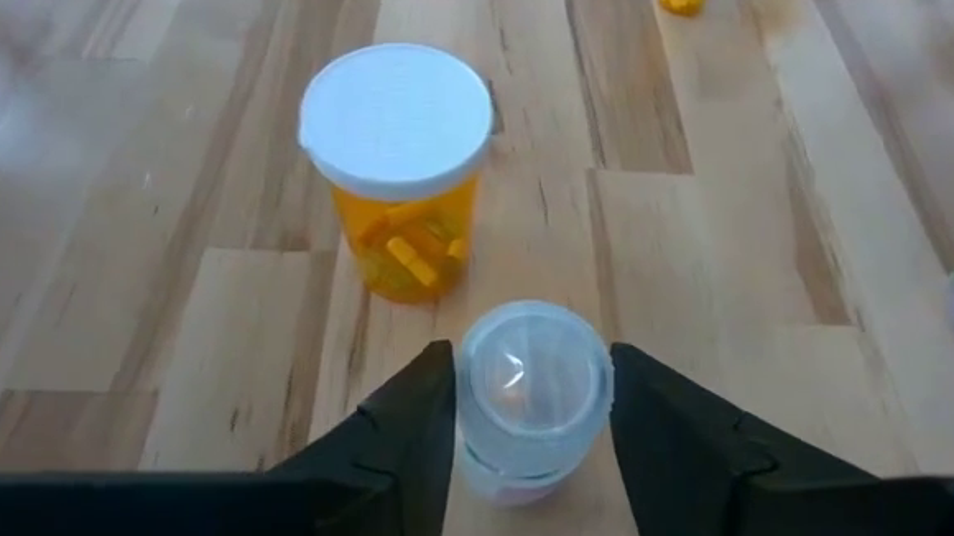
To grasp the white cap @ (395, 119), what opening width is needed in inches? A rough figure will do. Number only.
2

